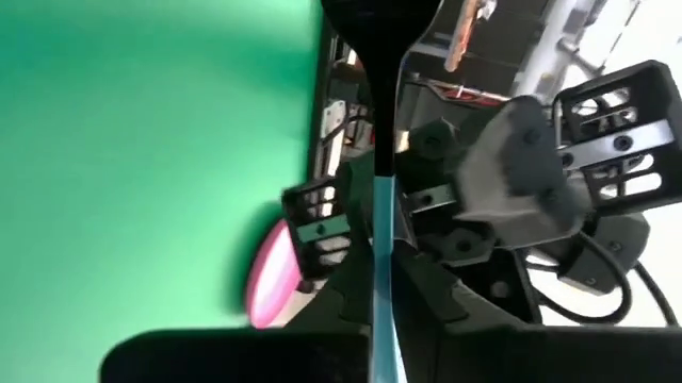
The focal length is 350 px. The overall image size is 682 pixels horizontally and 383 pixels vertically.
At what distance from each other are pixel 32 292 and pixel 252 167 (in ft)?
0.757

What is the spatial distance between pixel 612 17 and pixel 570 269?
3.572 m

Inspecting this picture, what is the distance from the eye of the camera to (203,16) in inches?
9.76

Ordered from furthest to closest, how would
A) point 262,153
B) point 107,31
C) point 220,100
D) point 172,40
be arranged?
1. point 262,153
2. point 220,100
3. point 172,40
4. point 107,31

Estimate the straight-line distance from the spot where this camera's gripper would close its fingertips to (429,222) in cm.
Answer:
7.1

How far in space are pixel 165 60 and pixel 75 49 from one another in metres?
0.061

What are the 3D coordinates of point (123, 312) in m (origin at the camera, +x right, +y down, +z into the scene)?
(-0.176, 0.096, 0.274)

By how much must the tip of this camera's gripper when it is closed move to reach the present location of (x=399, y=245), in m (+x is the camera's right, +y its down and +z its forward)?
(0.006, -0.003, -0.008)

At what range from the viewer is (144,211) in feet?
0.851

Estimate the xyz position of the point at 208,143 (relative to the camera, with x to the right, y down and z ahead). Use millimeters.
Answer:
(-119, -44, 306)

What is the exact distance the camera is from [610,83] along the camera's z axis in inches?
5.55

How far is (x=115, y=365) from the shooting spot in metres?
0.036

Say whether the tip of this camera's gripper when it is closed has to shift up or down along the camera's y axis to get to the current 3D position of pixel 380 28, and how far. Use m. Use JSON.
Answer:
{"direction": "up", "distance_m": 0.063}

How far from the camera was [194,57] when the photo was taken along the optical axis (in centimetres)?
25.4

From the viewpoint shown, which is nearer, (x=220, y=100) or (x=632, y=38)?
(x=220, y=100)

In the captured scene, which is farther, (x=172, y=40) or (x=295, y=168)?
(x=295, y=168)

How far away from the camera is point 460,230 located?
168mm

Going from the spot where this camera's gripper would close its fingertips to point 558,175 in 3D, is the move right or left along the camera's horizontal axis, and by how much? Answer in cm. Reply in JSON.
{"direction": "right", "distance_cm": 7.4}

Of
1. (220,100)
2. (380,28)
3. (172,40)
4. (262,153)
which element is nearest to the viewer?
(380,28)

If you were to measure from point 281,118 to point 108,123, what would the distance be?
23.5cm

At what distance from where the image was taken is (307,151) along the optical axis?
21.80 inches

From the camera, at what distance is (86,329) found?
24.5 cm

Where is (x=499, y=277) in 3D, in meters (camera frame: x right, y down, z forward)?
(0.080, 0.043, 0.176)

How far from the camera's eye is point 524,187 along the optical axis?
0.452ft

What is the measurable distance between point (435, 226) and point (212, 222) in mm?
258

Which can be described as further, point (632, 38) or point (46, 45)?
point (632, 38)

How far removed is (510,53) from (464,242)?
11.567 ft
